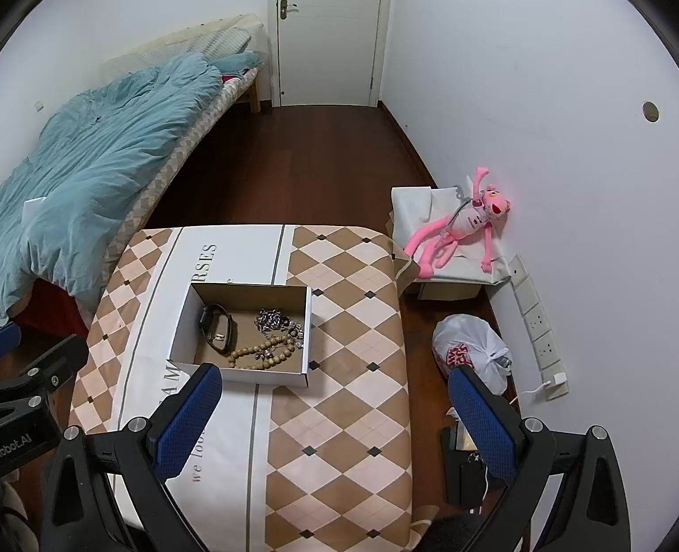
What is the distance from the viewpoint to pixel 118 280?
0.419 meters

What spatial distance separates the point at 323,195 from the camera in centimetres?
128.7

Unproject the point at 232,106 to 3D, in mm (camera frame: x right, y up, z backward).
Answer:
(-927, 1511, -1944)

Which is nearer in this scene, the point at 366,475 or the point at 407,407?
the point at 366,475

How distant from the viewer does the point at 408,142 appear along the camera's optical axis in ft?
5.208

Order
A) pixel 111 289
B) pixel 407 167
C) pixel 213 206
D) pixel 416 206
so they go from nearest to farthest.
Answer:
pixel 111 289 → pixel 416 206 → pixel 213 206 → pixel 407 167

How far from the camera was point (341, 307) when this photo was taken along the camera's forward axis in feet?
1.389

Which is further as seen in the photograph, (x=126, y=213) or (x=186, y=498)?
(x=126, y=213)

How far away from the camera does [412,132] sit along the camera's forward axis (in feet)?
4.937

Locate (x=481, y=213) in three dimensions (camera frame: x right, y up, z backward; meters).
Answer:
(0.455, 0.202, -0.775)

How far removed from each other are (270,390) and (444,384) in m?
0.641

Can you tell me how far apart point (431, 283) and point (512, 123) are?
1.944ft

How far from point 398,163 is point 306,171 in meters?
0.563

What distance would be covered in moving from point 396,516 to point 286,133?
2012 mm

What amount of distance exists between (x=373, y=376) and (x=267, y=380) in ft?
0.474

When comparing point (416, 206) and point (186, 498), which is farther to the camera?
point (416, 206)

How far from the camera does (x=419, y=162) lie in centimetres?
144.6

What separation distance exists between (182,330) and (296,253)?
0.789 ft

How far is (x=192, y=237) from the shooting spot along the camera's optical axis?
1.624 ft

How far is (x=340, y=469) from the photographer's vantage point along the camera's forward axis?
28.1cm

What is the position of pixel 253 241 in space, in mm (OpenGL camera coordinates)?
(-162, 66, -495)

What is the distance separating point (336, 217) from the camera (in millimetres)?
1198

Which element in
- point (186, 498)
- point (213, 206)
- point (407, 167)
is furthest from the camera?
point (407, 167)
